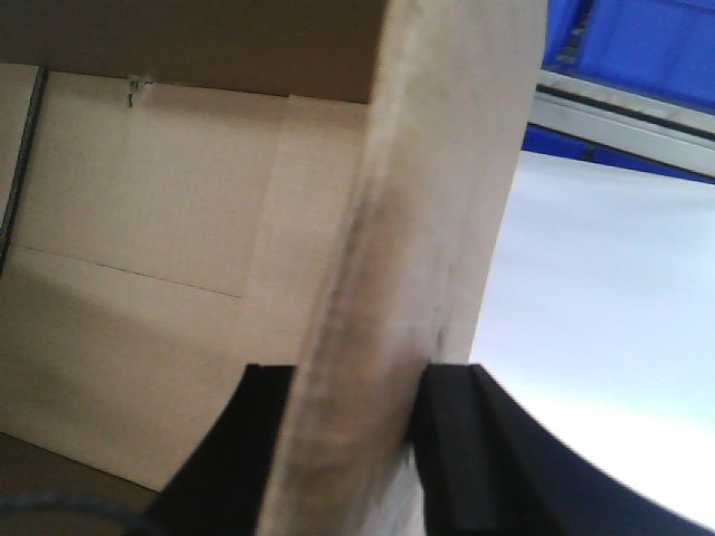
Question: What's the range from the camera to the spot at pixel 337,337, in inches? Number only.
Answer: 2.7

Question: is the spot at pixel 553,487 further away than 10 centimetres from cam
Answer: no

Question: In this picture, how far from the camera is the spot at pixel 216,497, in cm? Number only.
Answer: 7.5

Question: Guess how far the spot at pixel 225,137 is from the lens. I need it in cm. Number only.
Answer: 37.0

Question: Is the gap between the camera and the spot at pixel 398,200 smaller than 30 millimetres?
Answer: no

